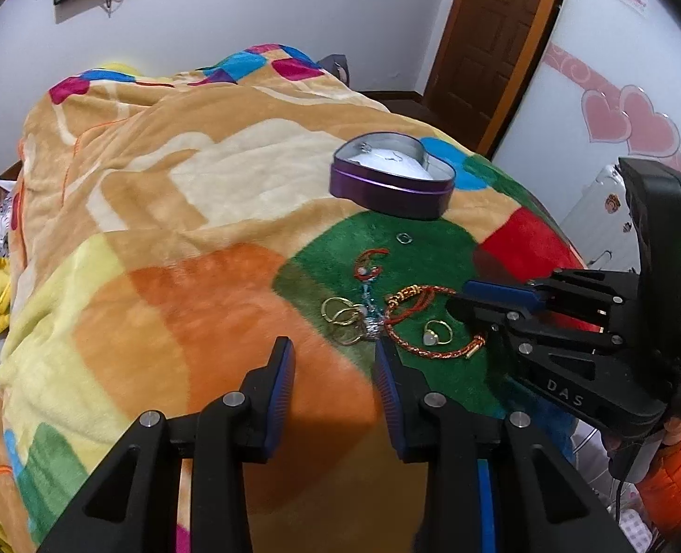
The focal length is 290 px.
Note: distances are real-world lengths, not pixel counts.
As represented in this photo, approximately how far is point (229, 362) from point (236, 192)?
0.503 ft

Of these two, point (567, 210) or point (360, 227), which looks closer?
point (360, 227)

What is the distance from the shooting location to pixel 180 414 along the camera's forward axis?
91mm

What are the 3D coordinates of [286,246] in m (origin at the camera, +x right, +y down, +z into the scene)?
(-0.036, -0.020, 0.189)

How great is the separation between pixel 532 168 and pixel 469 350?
118.4cm

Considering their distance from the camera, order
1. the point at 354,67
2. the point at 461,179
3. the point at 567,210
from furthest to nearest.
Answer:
the point at 354,67 > the point at 567,210 > the point at 461,179

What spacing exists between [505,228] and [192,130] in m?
0.320

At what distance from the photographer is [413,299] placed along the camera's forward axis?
0.568 ft

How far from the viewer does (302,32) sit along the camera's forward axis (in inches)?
43.60

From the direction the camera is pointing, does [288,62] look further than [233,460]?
Yes

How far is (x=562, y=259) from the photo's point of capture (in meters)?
0.223

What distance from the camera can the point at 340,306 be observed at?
16.6 centimetres

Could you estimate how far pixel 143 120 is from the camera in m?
0.238

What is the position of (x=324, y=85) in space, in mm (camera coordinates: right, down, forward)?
(-36, -457, 578)

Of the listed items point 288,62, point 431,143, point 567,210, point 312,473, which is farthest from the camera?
point 567,210

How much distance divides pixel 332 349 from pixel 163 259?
11.3cm

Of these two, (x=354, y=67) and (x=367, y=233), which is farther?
(x=354, y=67)

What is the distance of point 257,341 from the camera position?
12.2 centimetres

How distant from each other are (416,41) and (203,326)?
225.0 centimetres

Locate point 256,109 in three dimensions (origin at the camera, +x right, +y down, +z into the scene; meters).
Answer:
(-0.096, -0.191, 0.280)

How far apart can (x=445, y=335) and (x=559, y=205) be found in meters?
1.165

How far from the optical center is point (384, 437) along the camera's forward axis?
4.49 inches

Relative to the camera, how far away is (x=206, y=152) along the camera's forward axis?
9.46 inches
